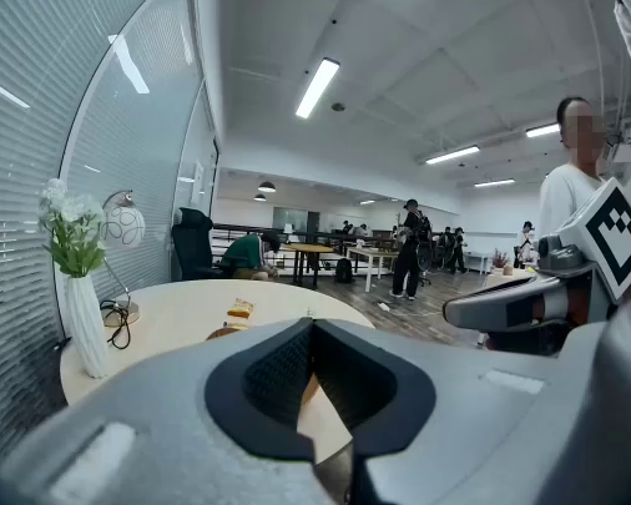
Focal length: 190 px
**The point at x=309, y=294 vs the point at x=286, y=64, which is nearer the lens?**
the point at x=309, y=294

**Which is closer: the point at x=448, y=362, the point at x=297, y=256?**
the point at x=448, y=362

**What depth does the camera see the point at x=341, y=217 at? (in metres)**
4.79 m

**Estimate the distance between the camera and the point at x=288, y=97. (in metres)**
2.76 m

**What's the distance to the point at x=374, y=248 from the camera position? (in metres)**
3.94 m

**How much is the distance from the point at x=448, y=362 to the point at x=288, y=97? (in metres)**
3.98 m

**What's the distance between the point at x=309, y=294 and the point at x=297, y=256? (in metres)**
2.74 m

